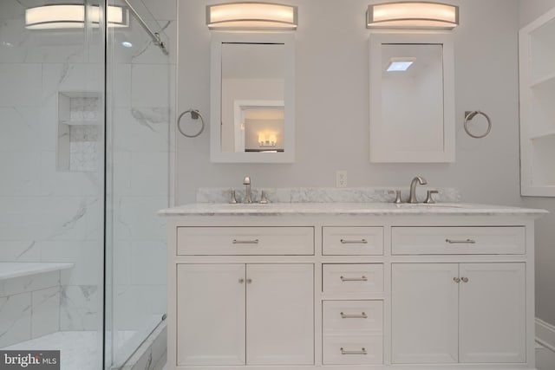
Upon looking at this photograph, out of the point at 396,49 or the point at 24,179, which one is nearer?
the point at 24,179

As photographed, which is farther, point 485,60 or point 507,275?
point 485,60

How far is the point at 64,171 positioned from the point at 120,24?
80 centimetres

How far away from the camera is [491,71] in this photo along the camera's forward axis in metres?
2.19

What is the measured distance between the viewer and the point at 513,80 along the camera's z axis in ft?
7.20

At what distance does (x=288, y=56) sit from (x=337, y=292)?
145 cm

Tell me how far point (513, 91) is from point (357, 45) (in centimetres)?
107

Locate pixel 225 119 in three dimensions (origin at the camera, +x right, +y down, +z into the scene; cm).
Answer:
(-33, -42, 211)

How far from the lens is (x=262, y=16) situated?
2.09m

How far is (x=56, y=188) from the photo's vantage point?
1.35 metres

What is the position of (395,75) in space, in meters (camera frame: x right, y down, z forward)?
(0.76, -0.70, 2.14)

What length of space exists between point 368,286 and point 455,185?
106 cm

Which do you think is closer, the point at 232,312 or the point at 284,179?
the point at 232,312

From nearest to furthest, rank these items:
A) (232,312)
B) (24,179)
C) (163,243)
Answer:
(24,179) → (232,312) → (163,243)

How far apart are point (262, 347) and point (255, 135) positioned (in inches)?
47.6

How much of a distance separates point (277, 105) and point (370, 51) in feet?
2.26

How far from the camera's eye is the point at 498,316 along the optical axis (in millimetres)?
1592

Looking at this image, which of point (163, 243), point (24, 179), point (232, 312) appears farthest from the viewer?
point (163, 243)

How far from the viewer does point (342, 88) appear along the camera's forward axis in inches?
85.7

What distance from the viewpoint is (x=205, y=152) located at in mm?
2166

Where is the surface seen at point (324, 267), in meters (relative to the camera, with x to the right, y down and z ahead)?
(0.23, 0.39, 1.59)

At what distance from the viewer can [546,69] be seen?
2.05 m

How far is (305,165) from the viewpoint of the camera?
2.17m
